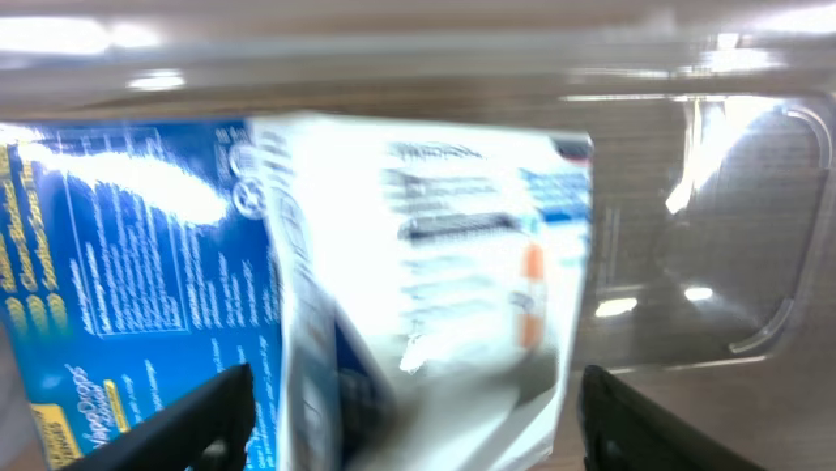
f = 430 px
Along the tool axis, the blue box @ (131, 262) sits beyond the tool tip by 2.8 cm.
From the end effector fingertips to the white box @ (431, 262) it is 3.1 cm.
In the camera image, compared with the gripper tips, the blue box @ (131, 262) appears higher.
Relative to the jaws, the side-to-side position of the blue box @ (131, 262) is 7.7 cm left.
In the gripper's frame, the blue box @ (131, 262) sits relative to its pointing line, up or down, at 1.6 cm up.
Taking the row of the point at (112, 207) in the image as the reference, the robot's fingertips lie below it.
